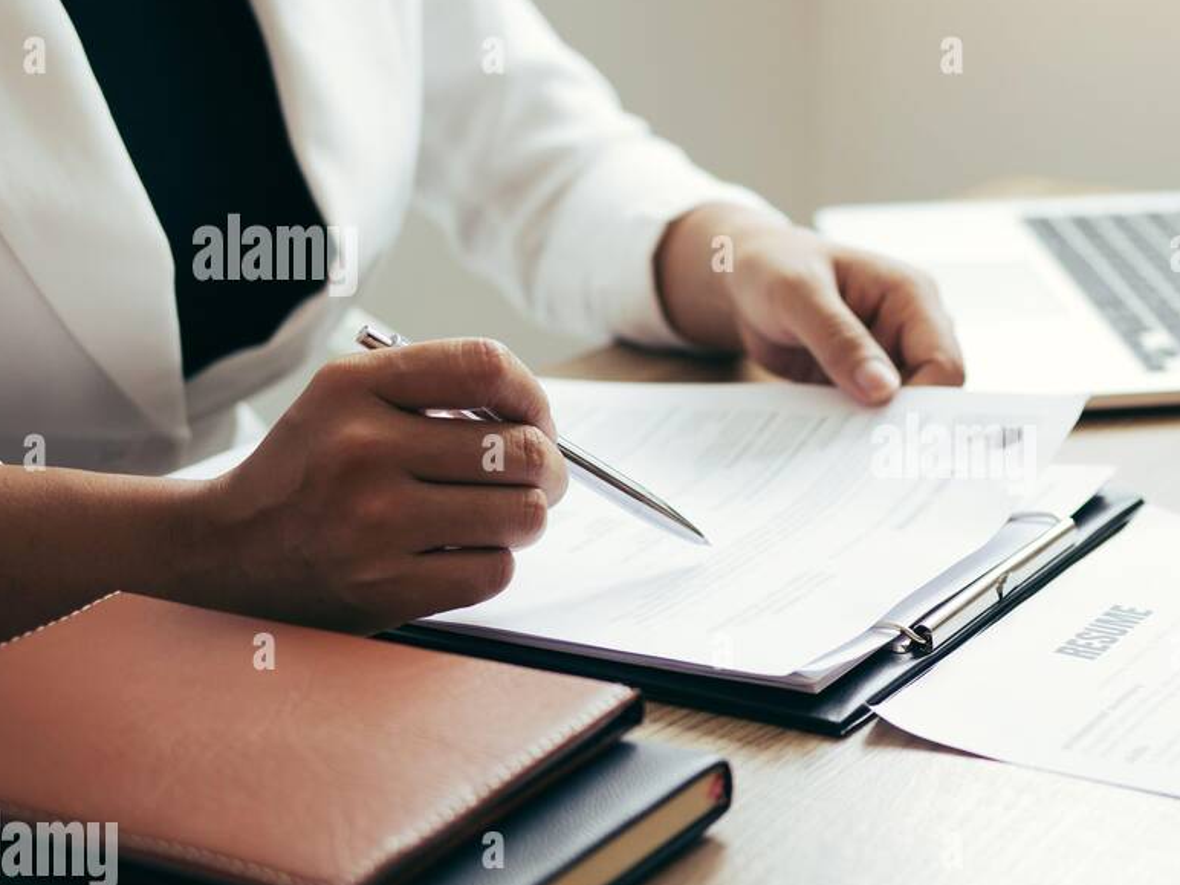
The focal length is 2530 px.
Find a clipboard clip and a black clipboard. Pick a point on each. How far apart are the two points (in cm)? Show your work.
Clipboard clip: at (986, 589), depth ≈ 88.3 cm
Black clipboard: at (783, 700), depth ≈ 82.7 cm
Offset in the image plane ≈ 7.6 cm
Depth offset = 88.3 - 82.7 = 5.6 cm
Distance = sqrt(offset in the image plane^2 + depth offset^2) = sqrt(7.6^2 + 5.6^2) = 9.4 cm
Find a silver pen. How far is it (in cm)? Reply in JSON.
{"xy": [577, 462], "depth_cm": 89.2}
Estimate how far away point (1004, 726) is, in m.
0.815
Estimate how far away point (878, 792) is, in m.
0.787
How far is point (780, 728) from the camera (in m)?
0.824
